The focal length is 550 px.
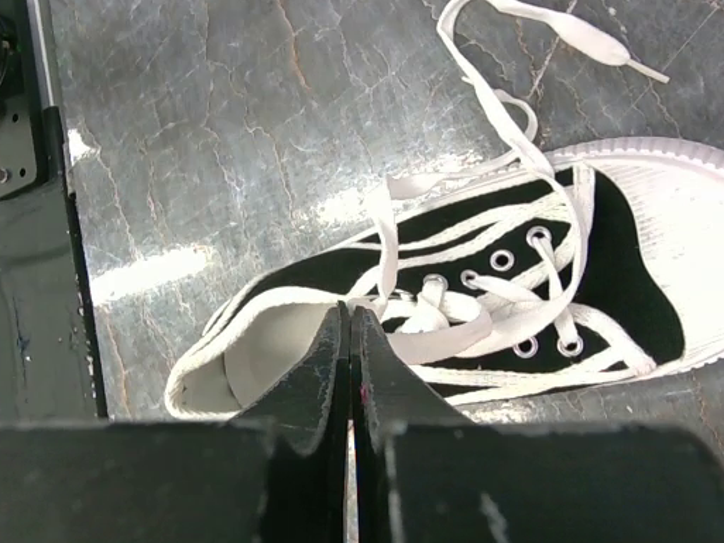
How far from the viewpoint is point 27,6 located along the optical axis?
15.09 inches

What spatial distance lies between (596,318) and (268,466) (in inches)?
7.03

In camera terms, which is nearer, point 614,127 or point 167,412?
point 614,127

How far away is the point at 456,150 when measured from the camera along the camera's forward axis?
25.9 centimetres

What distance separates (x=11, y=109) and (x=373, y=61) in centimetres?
26.8

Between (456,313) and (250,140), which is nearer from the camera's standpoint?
(456,313)

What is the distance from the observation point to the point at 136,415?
1.128 feet

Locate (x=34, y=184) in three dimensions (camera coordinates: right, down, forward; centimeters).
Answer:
(-22.3, -6.0, 37.1)

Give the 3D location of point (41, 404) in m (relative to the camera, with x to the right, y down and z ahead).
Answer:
(-0.218, 0.090, 0.376)

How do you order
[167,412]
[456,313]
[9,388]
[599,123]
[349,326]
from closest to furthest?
[349,326] < [456,313] < [599,123] < [167,412] < [9,388]

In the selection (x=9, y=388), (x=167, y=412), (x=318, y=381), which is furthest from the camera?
(x=9, y=388)

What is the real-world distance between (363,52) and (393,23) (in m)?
0.021

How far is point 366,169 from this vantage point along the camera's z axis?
27.8cm

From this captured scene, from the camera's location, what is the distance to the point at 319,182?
289 mm

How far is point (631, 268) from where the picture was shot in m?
0.193

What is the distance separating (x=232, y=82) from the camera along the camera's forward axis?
312mm

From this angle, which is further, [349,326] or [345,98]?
[345,98]

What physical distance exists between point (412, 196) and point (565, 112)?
3.06 inches

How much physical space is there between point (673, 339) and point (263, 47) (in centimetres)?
24.8

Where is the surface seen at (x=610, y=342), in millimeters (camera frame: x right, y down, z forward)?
(85, 24, 189)

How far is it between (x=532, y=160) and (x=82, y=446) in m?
0.207

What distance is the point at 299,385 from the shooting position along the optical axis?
94 mm

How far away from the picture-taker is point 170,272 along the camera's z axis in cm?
33.2
